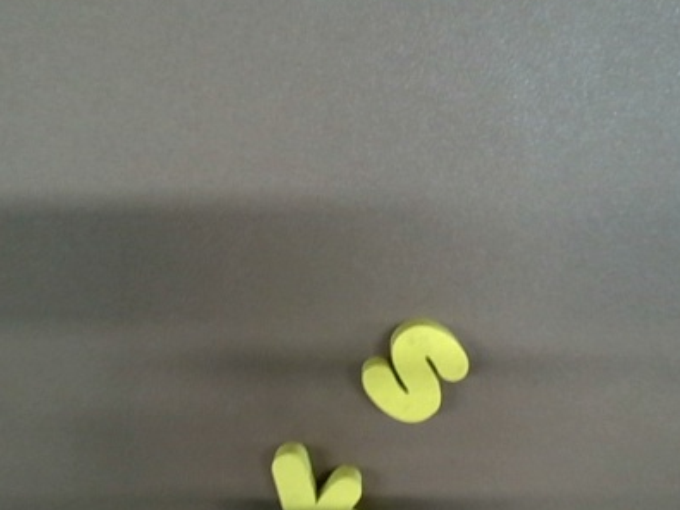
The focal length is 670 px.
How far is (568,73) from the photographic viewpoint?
6.13 inches

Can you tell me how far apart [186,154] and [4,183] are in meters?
0.045

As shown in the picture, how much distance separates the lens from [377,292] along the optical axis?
0.533ft

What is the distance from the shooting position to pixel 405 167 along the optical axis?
0.159 metres

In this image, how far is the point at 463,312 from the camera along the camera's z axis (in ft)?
0.535

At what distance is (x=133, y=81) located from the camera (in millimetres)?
157

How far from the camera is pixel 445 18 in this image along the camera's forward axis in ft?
0.506

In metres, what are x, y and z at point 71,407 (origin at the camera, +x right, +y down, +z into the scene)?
(-0.069, 0.039, 0.167)

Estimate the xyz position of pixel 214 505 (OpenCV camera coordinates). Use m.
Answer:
(-0.033, 0.066, 0.170)

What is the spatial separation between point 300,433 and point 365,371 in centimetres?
2.5

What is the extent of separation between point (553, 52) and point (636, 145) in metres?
0.029

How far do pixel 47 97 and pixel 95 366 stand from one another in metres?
0.065

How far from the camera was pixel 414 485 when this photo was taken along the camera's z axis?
16.9 cm

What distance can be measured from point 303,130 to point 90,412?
89mm

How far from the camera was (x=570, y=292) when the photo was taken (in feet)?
0.532

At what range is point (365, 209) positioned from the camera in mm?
160

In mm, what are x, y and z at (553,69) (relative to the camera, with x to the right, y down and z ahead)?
(48, -42, 156)

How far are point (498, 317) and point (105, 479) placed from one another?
0.358ft
